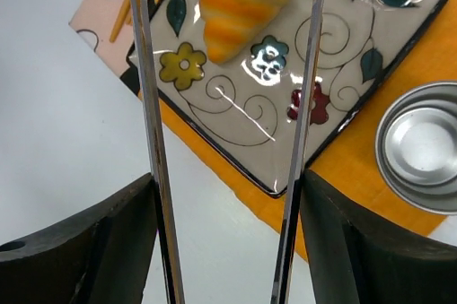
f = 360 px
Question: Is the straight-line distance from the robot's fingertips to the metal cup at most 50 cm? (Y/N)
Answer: Y

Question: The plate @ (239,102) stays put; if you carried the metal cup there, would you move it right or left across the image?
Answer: left

